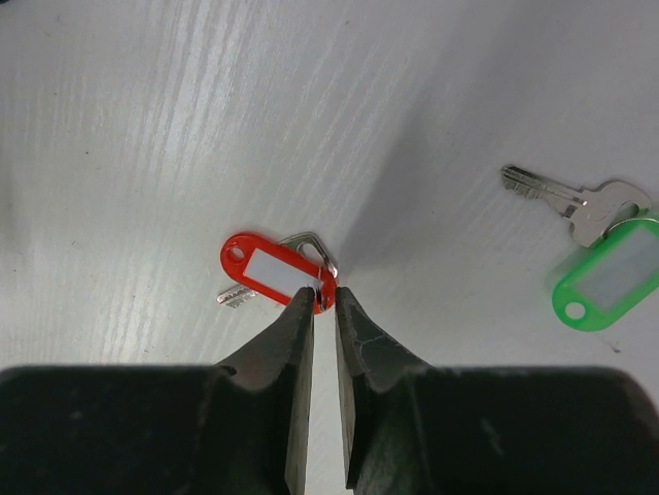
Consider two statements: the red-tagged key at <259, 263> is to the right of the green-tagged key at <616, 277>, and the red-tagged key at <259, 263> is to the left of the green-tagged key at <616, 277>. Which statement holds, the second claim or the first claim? the second claim
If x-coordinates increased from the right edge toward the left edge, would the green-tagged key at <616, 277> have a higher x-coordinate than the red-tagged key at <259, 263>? no
